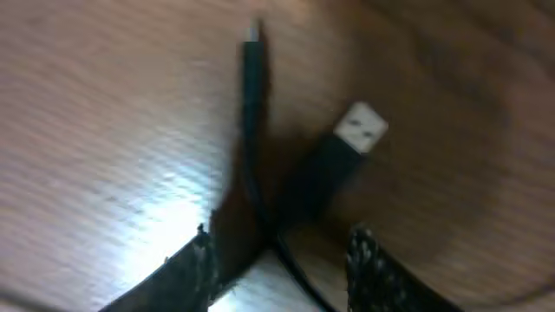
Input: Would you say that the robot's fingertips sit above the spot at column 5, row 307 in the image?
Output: Yes.
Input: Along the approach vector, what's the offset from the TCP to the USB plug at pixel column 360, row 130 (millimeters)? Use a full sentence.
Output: Projected onto the approach axis, the distance from the fingertips to the USB plug at pixel column 360, row 130 comes to 19 millimeters.
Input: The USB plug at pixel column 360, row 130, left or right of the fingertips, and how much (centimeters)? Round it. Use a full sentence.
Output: Laterally, the USB plug at pixel column 360, row 130 lies away from the gripper tips by 3 centimeters to the right.
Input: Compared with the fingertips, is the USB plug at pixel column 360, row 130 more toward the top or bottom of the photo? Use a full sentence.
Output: The USB plug at pixel column 360, row 130 is nearer the top of the photo than the fingertips.
